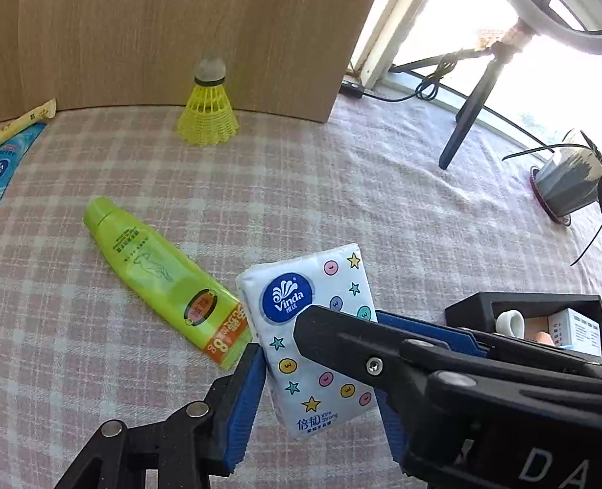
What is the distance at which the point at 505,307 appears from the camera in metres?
0.205

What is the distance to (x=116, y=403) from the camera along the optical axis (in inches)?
5.55

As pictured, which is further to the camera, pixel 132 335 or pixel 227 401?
pixel 132 335

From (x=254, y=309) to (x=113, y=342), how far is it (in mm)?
124

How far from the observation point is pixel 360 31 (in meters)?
0.220

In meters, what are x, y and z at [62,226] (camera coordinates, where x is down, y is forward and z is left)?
(-0.019, 0.181, 0.187)

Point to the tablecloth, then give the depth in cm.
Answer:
[374,195], 26.9 cm

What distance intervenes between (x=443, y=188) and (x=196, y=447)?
0.326 m

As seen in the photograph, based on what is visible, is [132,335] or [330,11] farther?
[330,11]

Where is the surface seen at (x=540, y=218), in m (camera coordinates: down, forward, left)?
(-0.050, 0.359, -0.369)

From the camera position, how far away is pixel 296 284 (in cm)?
10.7

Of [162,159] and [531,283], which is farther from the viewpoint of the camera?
[531,283]

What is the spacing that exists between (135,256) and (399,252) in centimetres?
20.3

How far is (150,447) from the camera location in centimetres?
5.9

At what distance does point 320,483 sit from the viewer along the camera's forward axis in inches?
5.80

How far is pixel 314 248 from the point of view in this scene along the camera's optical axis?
0.227m

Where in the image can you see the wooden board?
(154, 23)

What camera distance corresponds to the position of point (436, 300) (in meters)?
0.234

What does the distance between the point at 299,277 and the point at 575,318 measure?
35.1 centimetres
